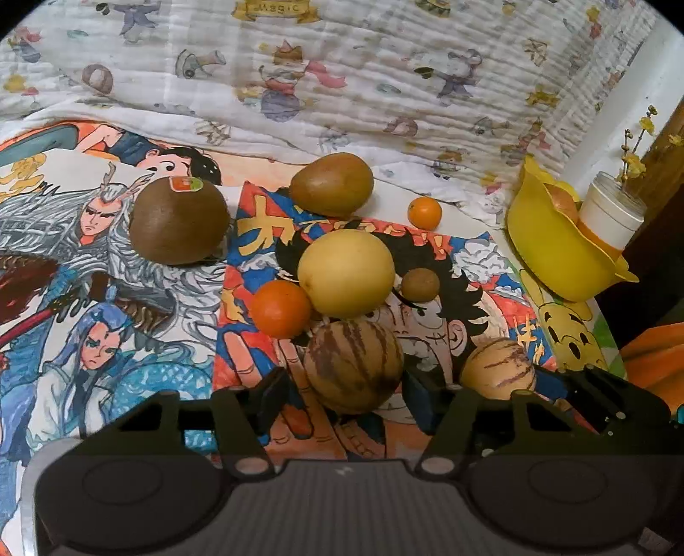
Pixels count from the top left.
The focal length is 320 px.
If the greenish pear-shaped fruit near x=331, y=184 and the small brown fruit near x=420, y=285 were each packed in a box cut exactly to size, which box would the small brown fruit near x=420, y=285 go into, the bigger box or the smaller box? The smaller box.
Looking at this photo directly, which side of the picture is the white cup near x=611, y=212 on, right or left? Right.
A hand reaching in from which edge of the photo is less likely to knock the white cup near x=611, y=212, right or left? Left.
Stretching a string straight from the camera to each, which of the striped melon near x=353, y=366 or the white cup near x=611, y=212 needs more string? The white cup.
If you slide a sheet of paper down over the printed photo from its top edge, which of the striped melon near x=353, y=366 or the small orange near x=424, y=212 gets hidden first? The small orange.
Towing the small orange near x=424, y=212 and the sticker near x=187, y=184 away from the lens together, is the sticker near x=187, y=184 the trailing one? Yes.
